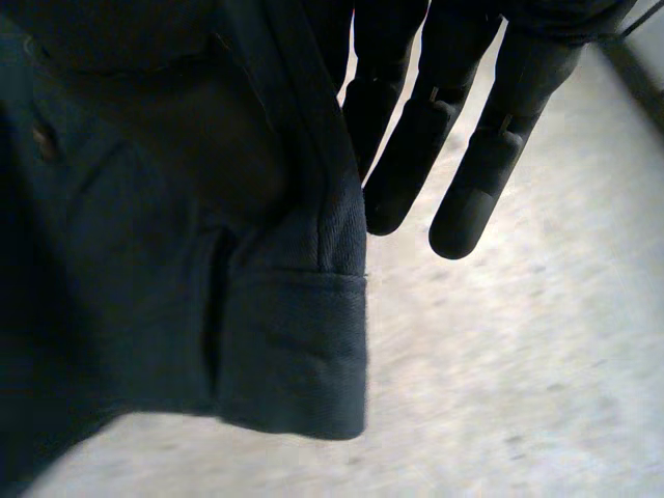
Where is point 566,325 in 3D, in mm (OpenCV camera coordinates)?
(434, 145, 739)

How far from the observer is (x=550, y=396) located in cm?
66.5

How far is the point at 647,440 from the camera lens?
70.3cm

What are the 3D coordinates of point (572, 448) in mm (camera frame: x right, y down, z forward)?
(386, 322, 642)

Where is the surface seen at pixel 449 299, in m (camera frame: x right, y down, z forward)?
(0.199, 0.088, 0.670)

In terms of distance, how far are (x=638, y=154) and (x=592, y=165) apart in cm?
20.7

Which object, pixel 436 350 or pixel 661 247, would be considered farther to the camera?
pixel 661 247

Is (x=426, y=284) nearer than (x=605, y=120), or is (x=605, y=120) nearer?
(x=426, y=284)

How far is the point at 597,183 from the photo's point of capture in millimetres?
942

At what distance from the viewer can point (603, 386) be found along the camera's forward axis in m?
0.715

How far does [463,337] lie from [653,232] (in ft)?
2.109

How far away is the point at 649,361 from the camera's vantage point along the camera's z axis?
78.1cm

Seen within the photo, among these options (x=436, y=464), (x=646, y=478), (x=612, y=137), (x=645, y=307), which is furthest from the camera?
(x=612, y=137)

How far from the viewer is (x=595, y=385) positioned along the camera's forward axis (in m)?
0.708

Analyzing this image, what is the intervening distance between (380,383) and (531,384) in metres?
0.276

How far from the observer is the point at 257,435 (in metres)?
0.494

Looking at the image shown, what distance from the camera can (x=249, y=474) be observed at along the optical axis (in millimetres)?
474

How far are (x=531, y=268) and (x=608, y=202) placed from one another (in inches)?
13.30

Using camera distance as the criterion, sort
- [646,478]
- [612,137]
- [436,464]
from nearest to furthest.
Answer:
[436,464] < [646,478] < [612,137]

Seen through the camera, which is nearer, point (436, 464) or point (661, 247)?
point (436, 464)

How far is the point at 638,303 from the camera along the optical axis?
0.833 metres

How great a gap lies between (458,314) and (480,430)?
173 millimetres

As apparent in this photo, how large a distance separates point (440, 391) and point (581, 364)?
0.305 m
